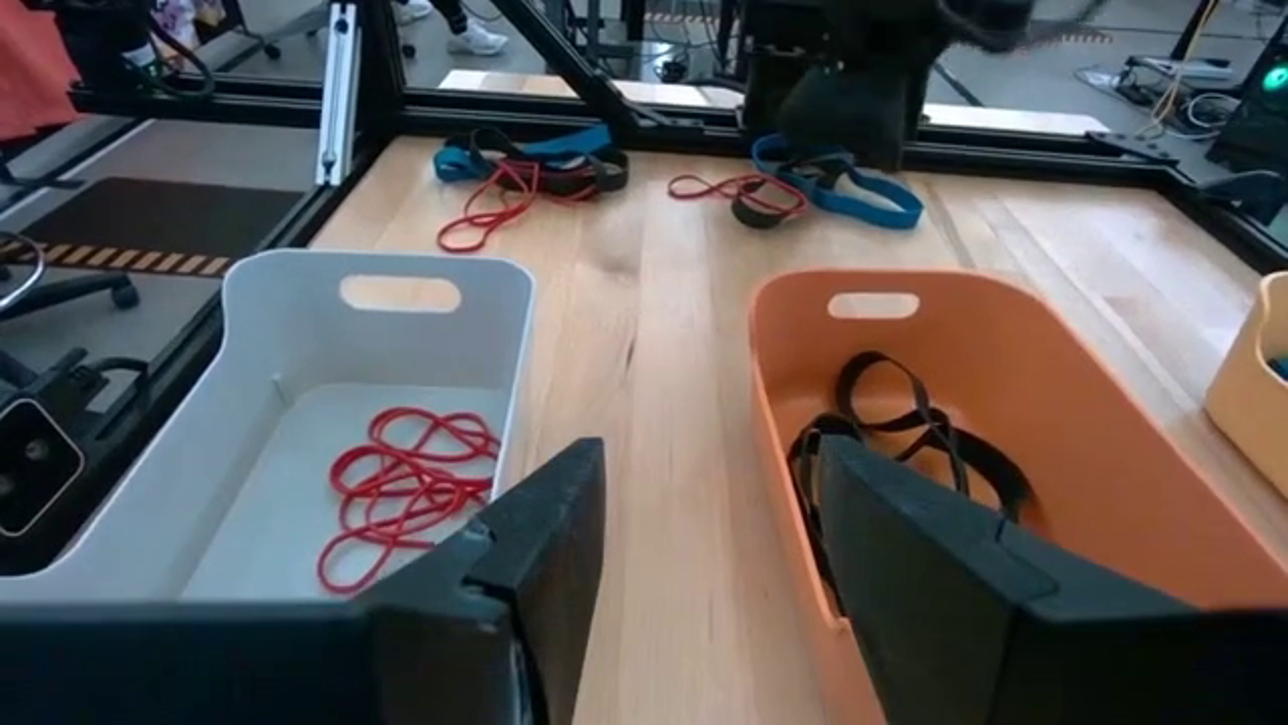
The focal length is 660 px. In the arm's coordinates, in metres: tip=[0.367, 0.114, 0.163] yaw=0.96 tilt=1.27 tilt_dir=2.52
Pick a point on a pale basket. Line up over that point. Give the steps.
Pale basket: at (282, 403)
Going straight down, the gripper lands: below the picture
Gap right in the picture ~ -0.185 m
Gap up in the picture ~ 0.168 m
Picture right, in the arm's axes = (cos(yaw), sin(yaw)) = (cos(0.96), sin(0.96)) = (0.574, 0.819)
Picture up, in the arm's axes = (-sin(yaw), cos(yaw)) = (-0.819, 0.574)
Move = gap right * picture right + gap up * picture up = -0.185 * (0.574, 0.819) + 0.168 * (-0.819, 0.574) = (-0.244, -0.055) m
Goal = tip + move = (0.367, 0.114) + (-0.244, -0.055) = (0.123, 0.059) m
Length of the move = sqrt((-0.244)**2 + (-0.055)**2) = 0.250 m
Lined up to begin with (within 0.02 m)? 0.250 >= 0.02, so no
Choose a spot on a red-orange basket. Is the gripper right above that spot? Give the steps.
Red-orange basket: at (1089, 464)
Going straight down, the gripper lands: below the picture
Gap right in the picture ~ 0.183 m
Gap up in the picture ~ 0.116 m
Picture right, in the arm's axes = (cos(yaw), sin(yaw)) = (cos(0.96), sin(0.96)) = (0.574, 0.819)
Picture up, in the arm's axes = (-sin(yaw), cos(yaw)) = (-0.819, 0.574)
Move = gap right * picture right + gap up * picture up = 0.183 * (0.574, 0.819) + 0.116 * (-0.819, 0.574) = (0.010, 0.216) m
Goal = tip + move = (0.367, 0.114) + (0.010, 0.216) = (0.377, 0.330) m
Length of the move = sqrt(0.010**2 + 0.216**2) = 0.216 m
Lined up (within 0.02 m)? 0.216 >= 0.02, so no
